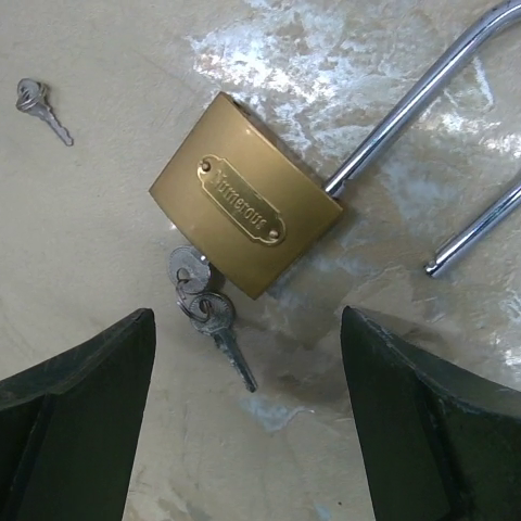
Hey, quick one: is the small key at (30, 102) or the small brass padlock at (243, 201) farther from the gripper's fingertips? The small key
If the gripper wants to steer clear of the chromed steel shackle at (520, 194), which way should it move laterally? Left
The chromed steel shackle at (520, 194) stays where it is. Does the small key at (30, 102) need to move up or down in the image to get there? Down
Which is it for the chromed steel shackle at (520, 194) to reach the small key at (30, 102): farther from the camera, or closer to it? Farther
